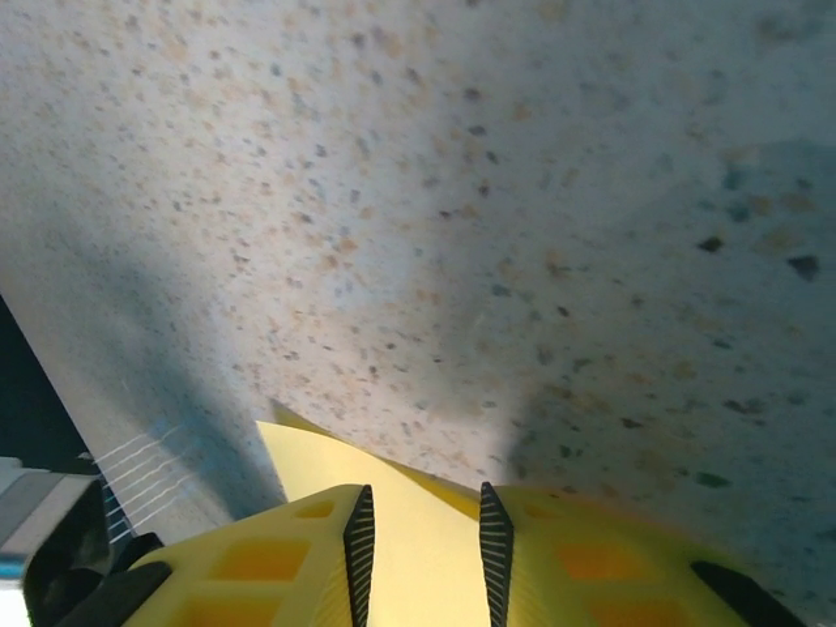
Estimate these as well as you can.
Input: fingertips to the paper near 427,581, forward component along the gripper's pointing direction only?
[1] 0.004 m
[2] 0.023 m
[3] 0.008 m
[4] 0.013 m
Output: [2]
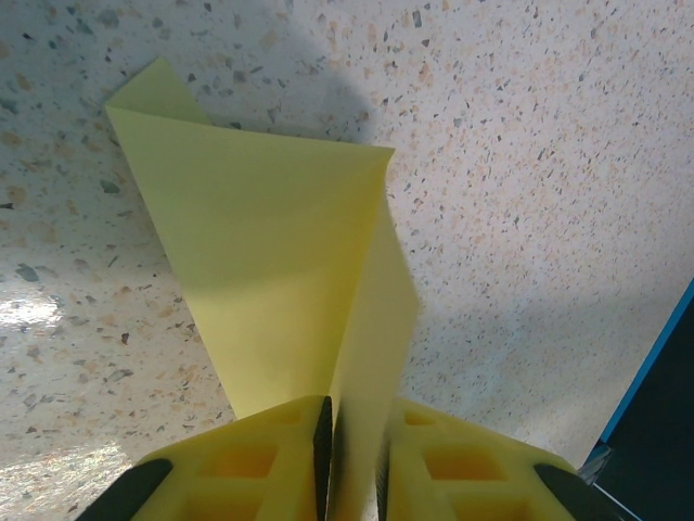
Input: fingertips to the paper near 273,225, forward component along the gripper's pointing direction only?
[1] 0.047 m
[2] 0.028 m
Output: [1]
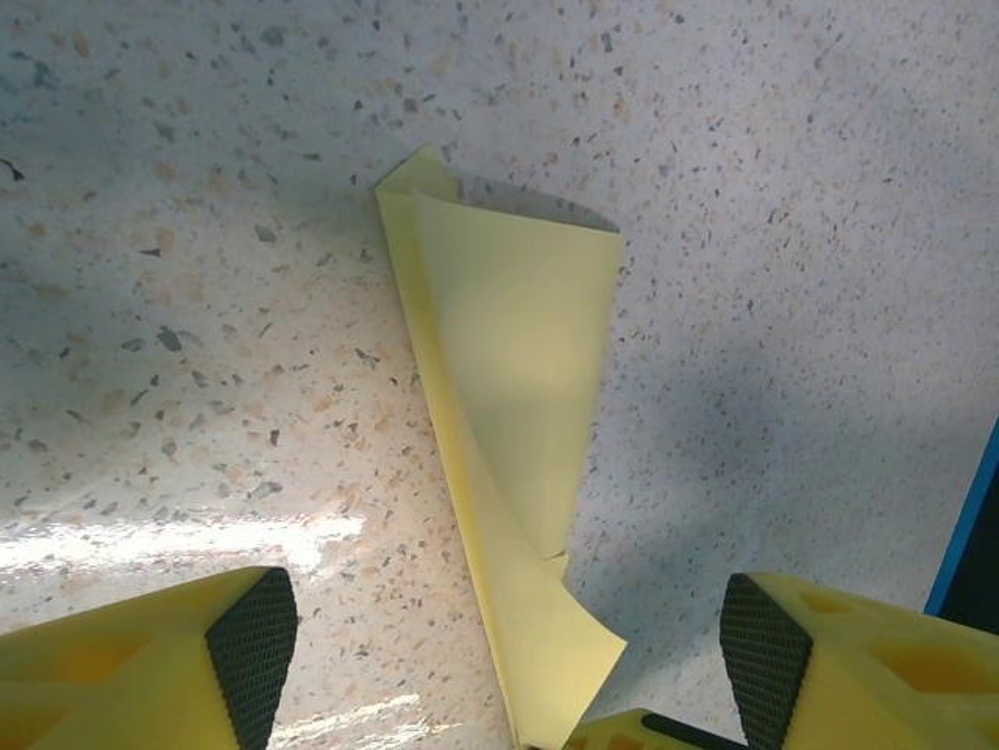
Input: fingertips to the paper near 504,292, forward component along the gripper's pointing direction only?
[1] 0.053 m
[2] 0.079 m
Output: [2]
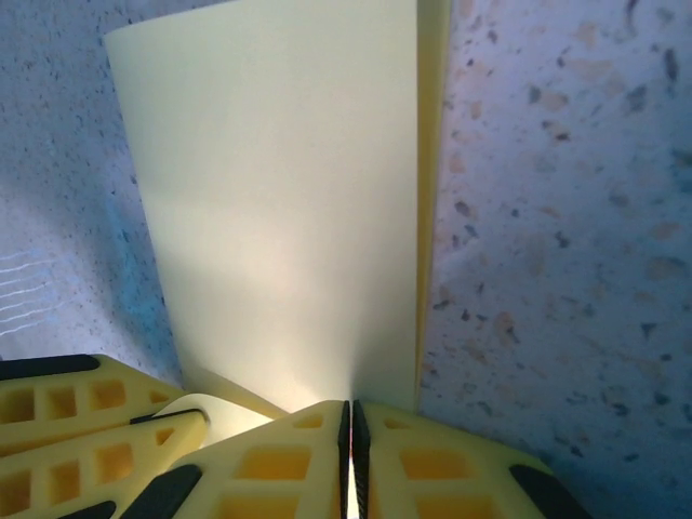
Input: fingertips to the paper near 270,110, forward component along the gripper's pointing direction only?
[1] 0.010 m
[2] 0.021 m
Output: [2]
